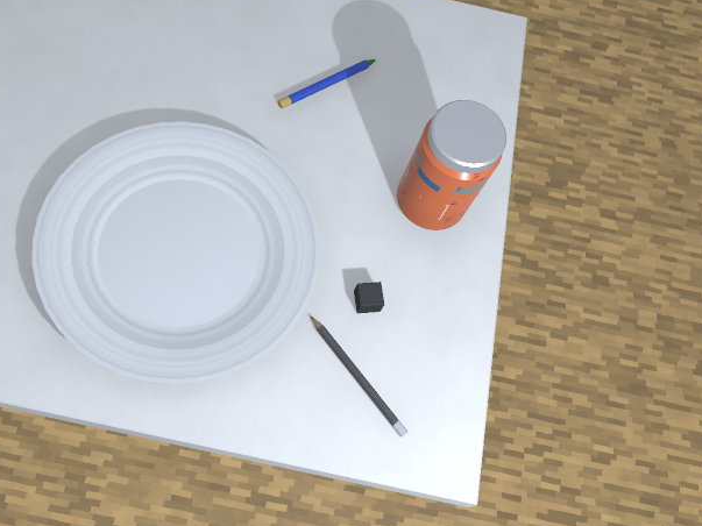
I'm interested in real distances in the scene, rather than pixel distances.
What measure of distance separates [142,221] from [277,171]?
0.454 feet

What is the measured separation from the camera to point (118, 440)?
1.359m

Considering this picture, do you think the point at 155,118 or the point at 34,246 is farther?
the point at 155,118

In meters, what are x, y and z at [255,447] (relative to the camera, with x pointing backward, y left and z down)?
(-0.680, 0.083, 0.161)

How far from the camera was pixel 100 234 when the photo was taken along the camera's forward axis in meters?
0.725

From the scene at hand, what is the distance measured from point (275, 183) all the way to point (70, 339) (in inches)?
9.48

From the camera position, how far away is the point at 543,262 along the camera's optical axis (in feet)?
5.345

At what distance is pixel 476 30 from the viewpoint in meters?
0.892

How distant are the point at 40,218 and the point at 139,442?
29.73 inches

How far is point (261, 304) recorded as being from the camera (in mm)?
719

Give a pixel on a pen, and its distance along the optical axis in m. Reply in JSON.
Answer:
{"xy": [325, 83], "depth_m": 0.823}

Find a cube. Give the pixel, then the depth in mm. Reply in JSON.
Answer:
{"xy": [368, 297], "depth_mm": 725}

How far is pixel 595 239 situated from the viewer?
1.670 meters

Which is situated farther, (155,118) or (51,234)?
(155,118)

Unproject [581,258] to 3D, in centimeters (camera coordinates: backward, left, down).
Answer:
(-164.7, -47.3, -0.8)

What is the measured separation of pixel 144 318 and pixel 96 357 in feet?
0.193

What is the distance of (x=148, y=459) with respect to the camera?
53.37 inches

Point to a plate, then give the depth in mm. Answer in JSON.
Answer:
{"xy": [176, 251], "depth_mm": 731}

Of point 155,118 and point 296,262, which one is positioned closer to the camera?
point 296,262

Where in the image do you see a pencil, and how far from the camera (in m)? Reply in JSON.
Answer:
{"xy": [360, 378], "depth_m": 0.710}

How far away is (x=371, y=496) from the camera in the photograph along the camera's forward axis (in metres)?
1.396
